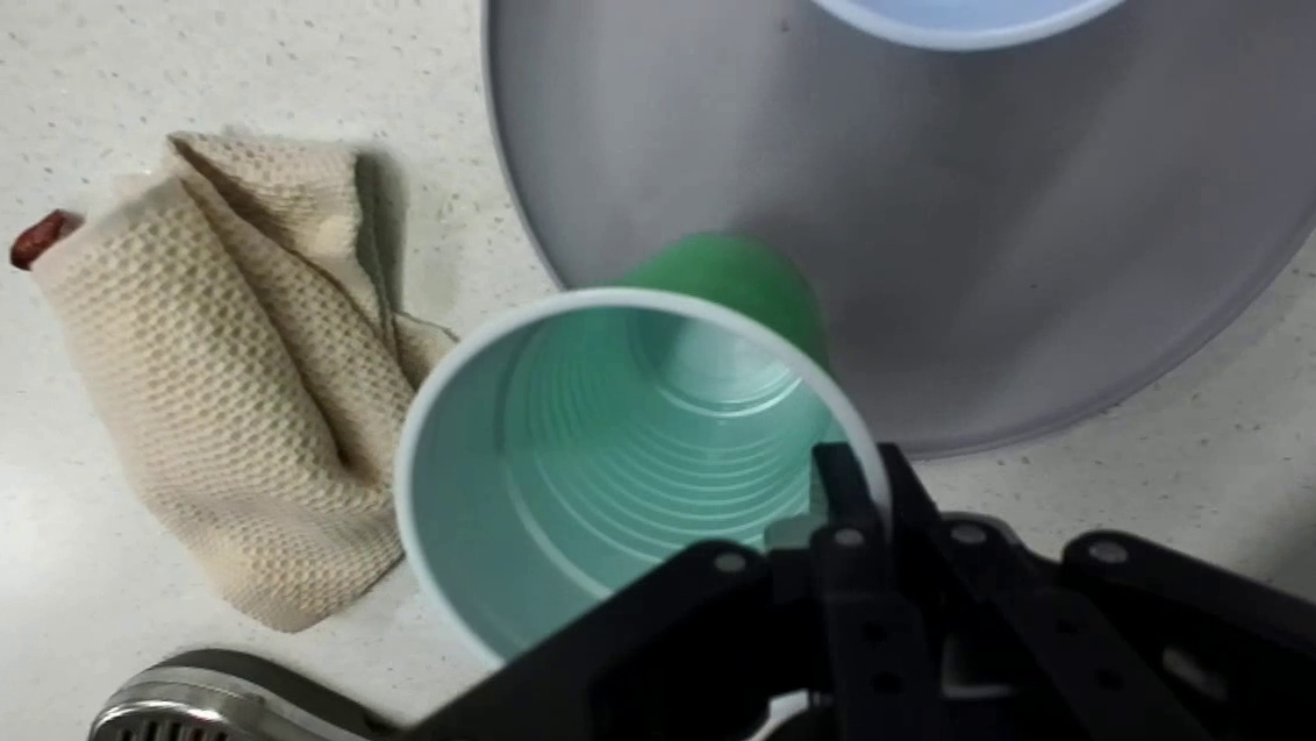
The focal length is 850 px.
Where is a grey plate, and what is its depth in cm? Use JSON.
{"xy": [1037, 205], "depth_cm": 28.4}
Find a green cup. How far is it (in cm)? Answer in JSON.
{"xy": [545, 486], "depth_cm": 20.3}
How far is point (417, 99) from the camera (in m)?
0.289
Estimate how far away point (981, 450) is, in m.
0.323
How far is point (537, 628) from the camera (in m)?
0.182
